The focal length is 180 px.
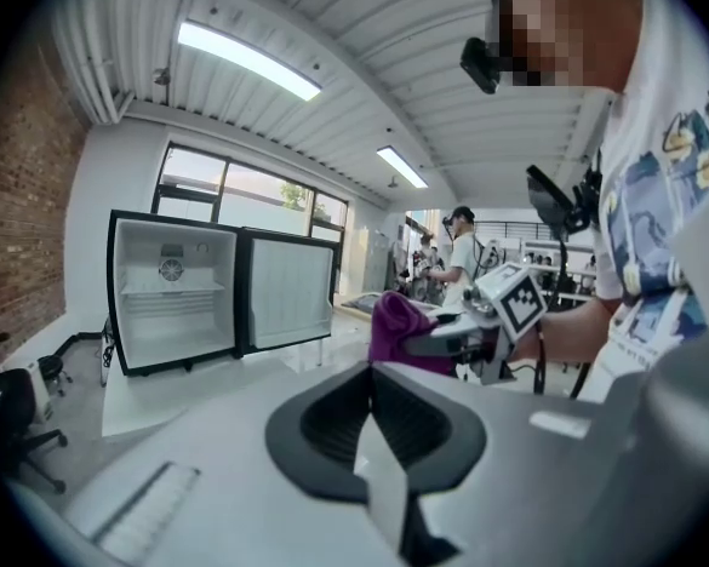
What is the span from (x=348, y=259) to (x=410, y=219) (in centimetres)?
184.4

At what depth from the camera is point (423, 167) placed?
2.48 meters

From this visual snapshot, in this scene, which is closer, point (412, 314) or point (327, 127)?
point (412, 314)

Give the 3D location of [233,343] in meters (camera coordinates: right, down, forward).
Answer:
(-0.426, 0.212, 0.570)

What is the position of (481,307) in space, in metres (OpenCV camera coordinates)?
(0.155, 0.030, 0.193)

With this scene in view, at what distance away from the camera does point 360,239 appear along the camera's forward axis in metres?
3.60

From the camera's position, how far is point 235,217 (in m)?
2.42

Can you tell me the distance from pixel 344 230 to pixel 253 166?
7.101 feet

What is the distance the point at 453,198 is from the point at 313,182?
109.59 inches

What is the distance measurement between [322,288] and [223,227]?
422 mm

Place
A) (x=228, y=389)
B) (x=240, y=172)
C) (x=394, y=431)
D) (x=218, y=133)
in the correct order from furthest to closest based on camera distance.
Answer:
(x=240, y=172)
(x=218, y=133)
(x=228, y=389)
(x=394, y=431)

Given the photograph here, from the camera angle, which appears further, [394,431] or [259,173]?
[259,173]

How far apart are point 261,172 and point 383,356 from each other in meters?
3.37

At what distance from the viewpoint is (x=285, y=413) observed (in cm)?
5.8

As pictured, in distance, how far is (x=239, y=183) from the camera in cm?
233.3

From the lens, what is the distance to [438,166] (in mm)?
2168

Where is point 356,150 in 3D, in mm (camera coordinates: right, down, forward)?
(12, -1985, 2354)

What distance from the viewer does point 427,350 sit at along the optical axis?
0.657ft

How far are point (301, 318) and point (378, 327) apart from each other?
0.55 metres

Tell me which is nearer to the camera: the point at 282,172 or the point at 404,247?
the point at 282,172

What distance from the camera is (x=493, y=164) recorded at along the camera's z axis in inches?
75.74

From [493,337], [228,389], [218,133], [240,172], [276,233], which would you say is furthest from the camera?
[240,172]

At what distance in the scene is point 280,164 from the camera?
2463 mm
